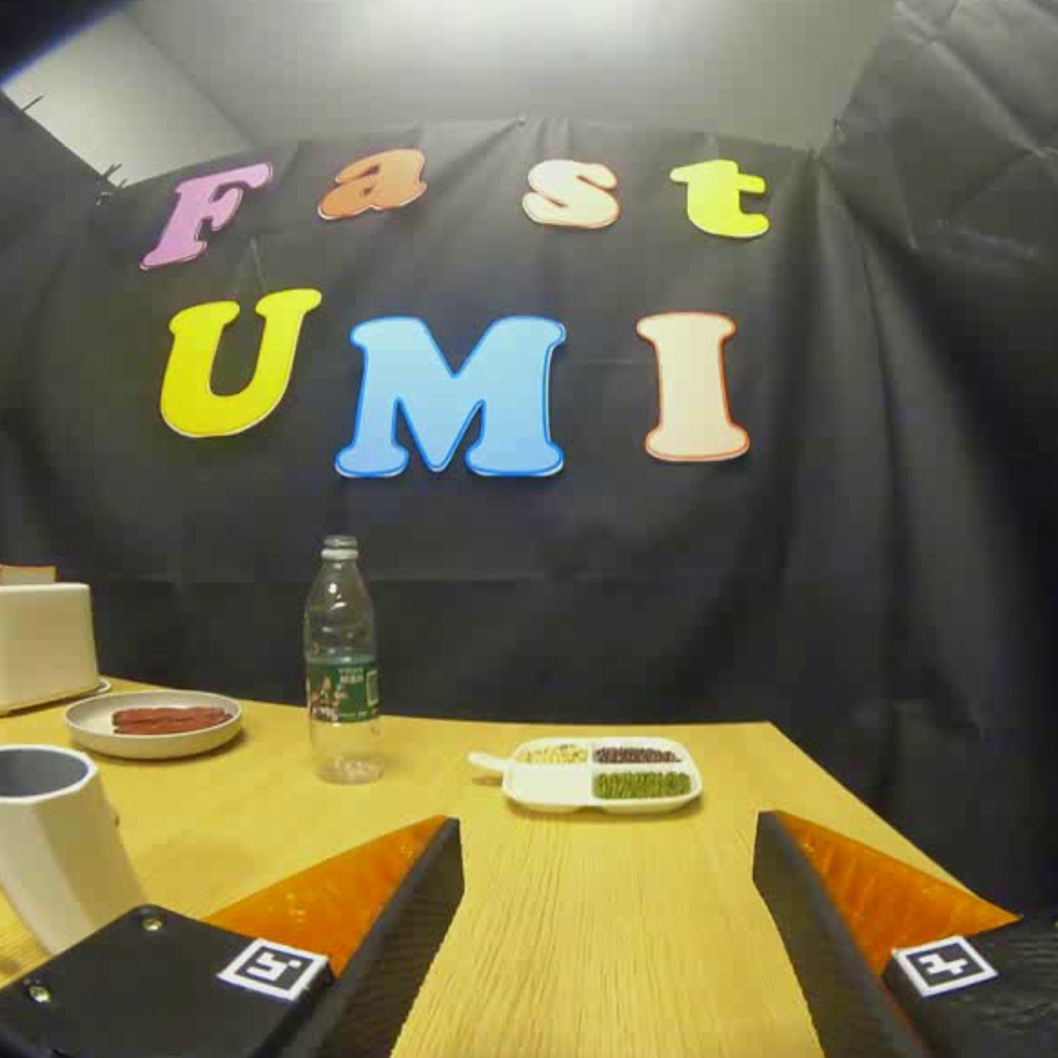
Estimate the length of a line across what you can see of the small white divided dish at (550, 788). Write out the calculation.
Actual size ≈ 14.4 cm
Edge pixels: (501, 774), (699, 774)
Size in pixels = 699 − 501 = 198 px
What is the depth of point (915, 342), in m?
0.715
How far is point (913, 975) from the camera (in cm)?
6.1
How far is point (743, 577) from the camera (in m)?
0.782
